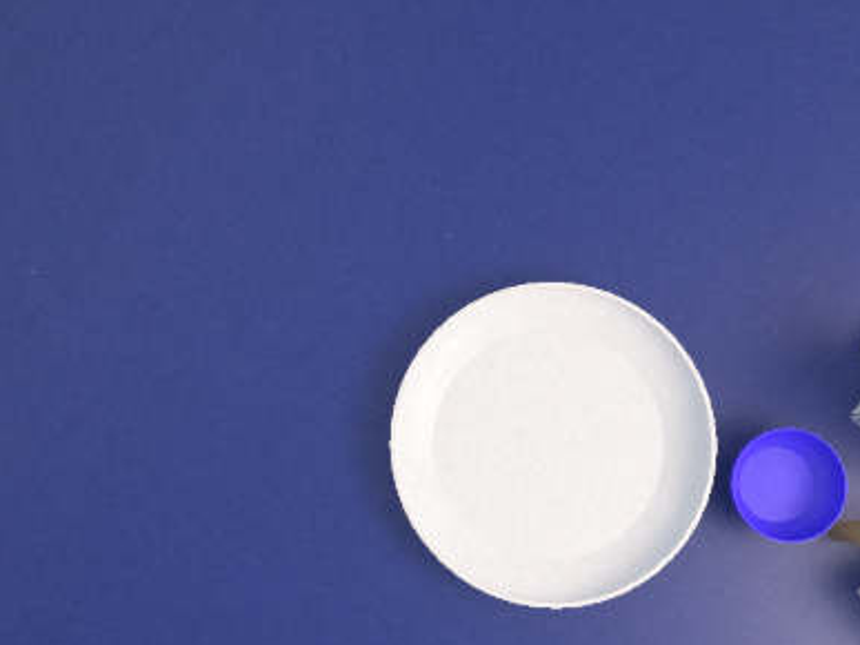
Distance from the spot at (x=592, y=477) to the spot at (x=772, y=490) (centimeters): 14.1
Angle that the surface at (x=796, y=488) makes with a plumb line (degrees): 90
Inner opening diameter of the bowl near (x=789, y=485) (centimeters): 8.5
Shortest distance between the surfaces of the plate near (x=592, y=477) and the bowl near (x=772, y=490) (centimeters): 1.3
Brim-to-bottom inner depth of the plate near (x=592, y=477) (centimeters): 2.1
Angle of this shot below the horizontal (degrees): 80
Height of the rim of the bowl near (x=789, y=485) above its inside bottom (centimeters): 2.3
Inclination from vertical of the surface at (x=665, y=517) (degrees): 63
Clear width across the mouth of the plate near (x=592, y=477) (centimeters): 24.5
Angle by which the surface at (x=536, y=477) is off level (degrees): 0
